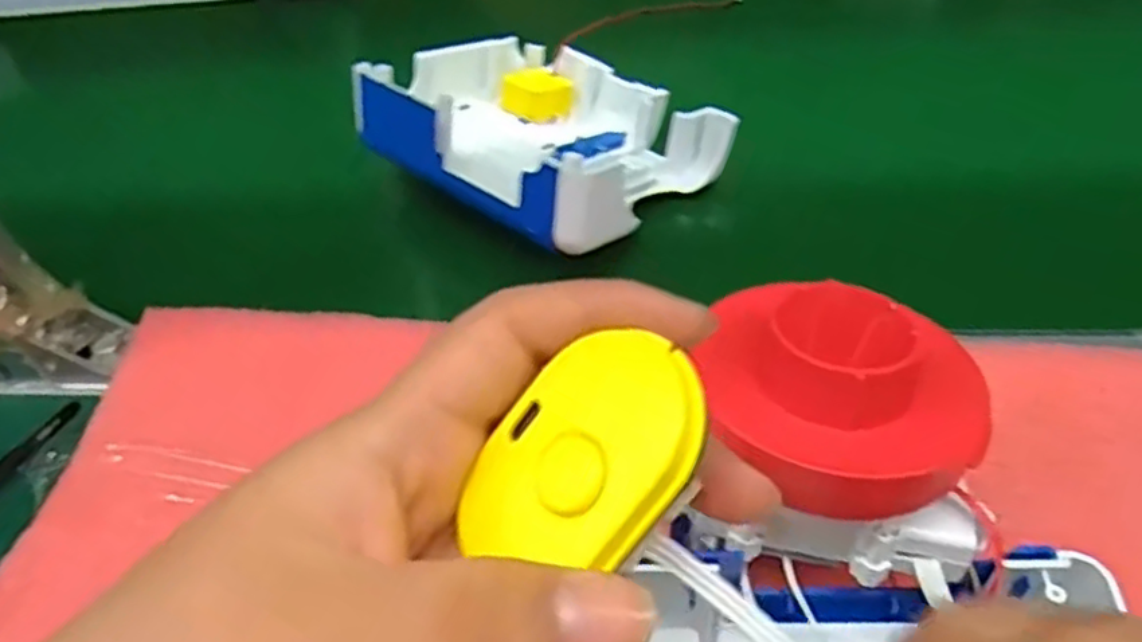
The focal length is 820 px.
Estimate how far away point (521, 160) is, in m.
0.444
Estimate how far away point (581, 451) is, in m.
0.143
